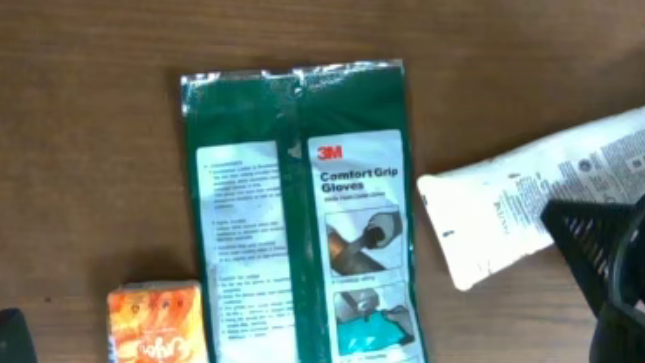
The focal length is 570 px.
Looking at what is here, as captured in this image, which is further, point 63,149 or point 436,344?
point 436,344

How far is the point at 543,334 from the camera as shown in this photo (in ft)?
1.272

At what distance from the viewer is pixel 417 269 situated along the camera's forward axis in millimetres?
377

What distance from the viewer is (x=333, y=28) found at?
0.366m

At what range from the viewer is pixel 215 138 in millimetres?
355

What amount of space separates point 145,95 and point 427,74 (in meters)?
0.184

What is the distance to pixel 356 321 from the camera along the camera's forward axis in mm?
355

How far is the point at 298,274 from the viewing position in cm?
35.3

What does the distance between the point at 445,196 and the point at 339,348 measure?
0.115 meters

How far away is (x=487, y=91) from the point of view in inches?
14.92

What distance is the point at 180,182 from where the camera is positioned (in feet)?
1.171

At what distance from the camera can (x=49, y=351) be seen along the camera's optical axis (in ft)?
1.150

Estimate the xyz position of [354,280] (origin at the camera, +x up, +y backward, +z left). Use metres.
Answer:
(-0.060, -0.354, -0.020)

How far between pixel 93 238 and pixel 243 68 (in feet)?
0.462

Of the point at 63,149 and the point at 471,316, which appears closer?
the point at 63,149

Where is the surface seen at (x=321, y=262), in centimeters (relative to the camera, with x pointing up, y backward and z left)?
(-4.9, -35.3, 0.1)

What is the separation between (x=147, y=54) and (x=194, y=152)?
0.069 metres

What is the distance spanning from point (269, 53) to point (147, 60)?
7.7 centimetres

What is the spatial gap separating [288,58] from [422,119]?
97 millimetres

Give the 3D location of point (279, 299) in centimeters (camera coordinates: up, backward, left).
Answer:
(-7.1, -35.1, 2.6)

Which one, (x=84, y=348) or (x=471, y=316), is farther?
(x=471, y=316)
